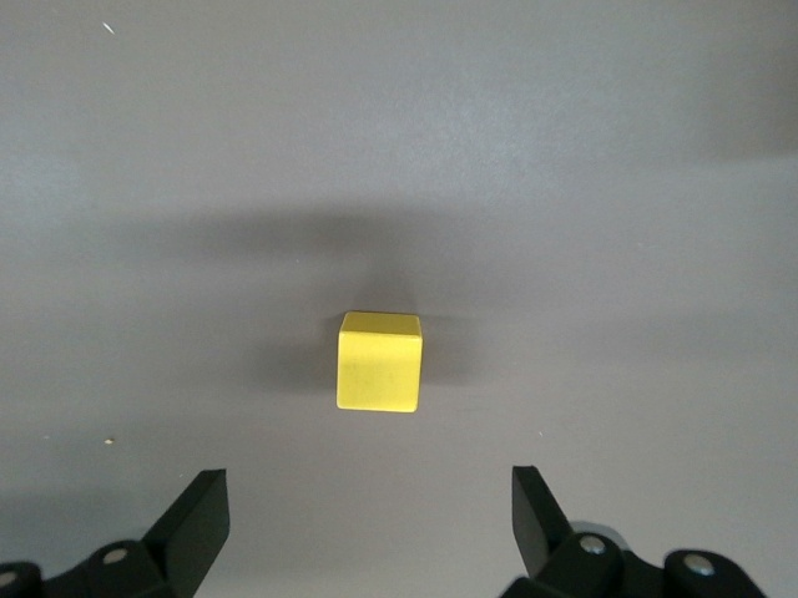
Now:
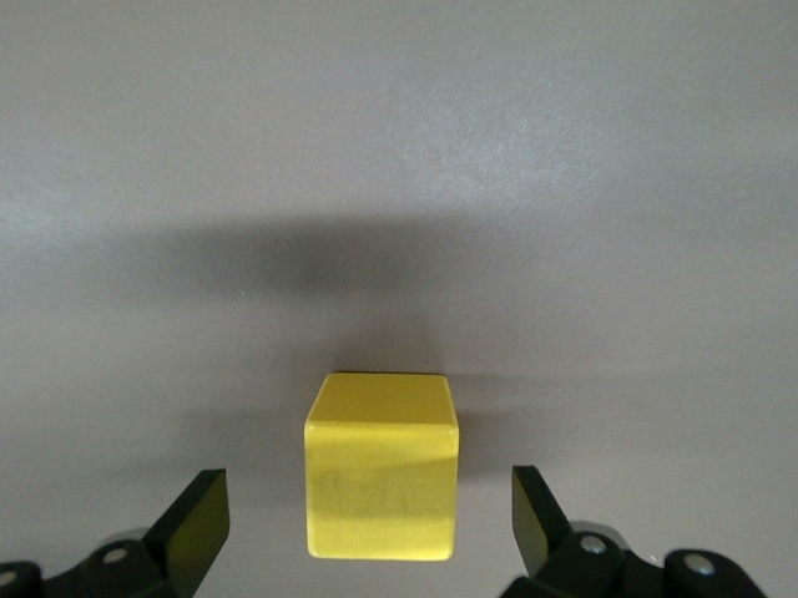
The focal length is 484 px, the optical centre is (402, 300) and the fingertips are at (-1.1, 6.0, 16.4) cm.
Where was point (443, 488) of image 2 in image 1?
[413, 371]
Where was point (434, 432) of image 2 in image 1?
[409, 340]
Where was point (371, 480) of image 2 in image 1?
[374, 366]
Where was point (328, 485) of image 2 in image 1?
[350, 368]
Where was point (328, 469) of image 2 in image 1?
[351, 358]
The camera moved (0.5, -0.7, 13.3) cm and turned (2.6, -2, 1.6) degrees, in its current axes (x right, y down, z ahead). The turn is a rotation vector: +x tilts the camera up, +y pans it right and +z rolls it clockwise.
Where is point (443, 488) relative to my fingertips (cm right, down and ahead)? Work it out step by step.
Same point in image 1: (413, 371)
Lens distortion: small
Without the rotation = (413, 371) rotated by (-2.6, 2, -1.6) degrees = (432, 393)
Disparity in y = 393 − 488 = -95 px
Pixels from centre = 393 − 300 = 93 px
Depth = (focal length × move down − pixels from centre × move ahead) / disparity = (484 × (-0.7) − 93 × 13.3) / (-95) = (-338.8 − 1236.9) / (-95) = -1575.7 / (-95) = 16.6 cm
Right of the camera = (x − centre x) × depth / focal length = (443 − 402) × 16.6 / 484 = 1.4 cm
Down from the camera = (y − centre y) × depth / focal length = (488 − 300) × 16.6 / 484 = 6.4 cm
Offset = (right, down, depth) − fingertips = (1.4, 6.4, 16.6) − (-1.1, 6.0, 16.4) = (2.5, 0.4, 0.2) cm
Would the fingertips close on that exact spot? maybe
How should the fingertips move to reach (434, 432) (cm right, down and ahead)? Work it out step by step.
Same point in image 1: (409, 340)
Lens distortion: small
Without the rotation = (409, 340) rotated by (-2.6, 2, -1.6) degrees = (427, 362)
Disparity in y = 362 − 432 = -70 px
Pixels from centre = 362 − 300 = 62 px
Depth = (focal length × move down − pixels from centre × move ahead) / disparity = (484 × (-0.7) − 62 × 13.3) / (-70) = (-338.8 − 824.6) / (-70) = -1163.4 / (-70) = 16.6 cm
Right of the camera = (x − centre x) × depth / focal length = (434 − 402) × 16.6 / 484 = 1.1 cm
Down from the camera = (y − centre y) × depth / focal length = (432 − 300) × 16.6 / 484 = 4.5 cm
Offset = (right, down, depth) − fingertips = (1.1, 4.5, 16.6) − (-1.1, 6.0, 16.4) = (2.2, -1.5, 0.2) cm
Would the fingertips close on that exact spot? maybe
